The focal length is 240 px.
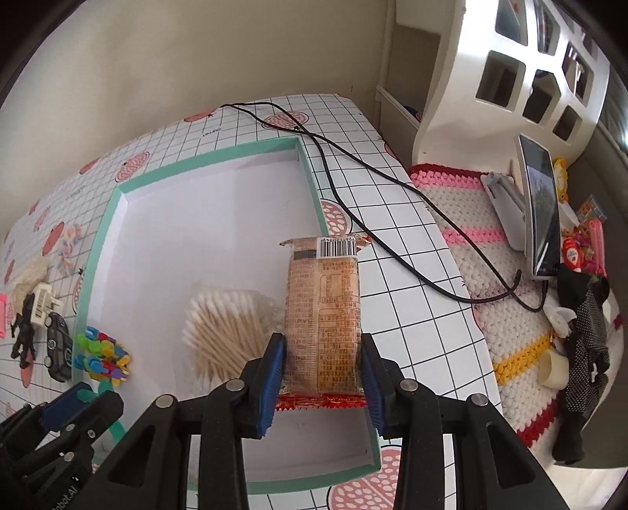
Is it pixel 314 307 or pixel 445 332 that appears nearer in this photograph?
pixel 314 307

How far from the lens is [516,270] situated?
19.9cm

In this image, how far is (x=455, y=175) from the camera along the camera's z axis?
0.24 metres

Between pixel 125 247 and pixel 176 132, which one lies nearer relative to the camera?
pixel 125 247

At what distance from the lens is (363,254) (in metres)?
0.19

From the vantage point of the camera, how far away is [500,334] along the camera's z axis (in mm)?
163

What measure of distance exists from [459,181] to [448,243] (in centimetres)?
10.5

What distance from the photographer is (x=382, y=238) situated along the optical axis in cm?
20.1

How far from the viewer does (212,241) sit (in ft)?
0.64

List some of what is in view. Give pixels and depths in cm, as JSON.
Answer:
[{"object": "snack packet", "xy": [324, 310], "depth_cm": 11.4}]

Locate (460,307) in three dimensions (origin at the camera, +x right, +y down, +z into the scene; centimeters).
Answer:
(11.7, 2.5, 17.3)

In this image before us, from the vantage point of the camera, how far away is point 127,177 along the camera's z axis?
256 millimetres

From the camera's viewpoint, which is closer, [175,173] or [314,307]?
[314,307]

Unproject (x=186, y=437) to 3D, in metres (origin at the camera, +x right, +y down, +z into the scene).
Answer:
(-0.046, 0.056, 0.061)

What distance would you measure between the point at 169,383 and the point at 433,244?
246 mm

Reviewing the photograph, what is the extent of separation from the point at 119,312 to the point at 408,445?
23.4 centimetres

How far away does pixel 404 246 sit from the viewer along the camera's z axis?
0.649 ft

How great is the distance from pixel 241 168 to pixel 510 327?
31.8 cm
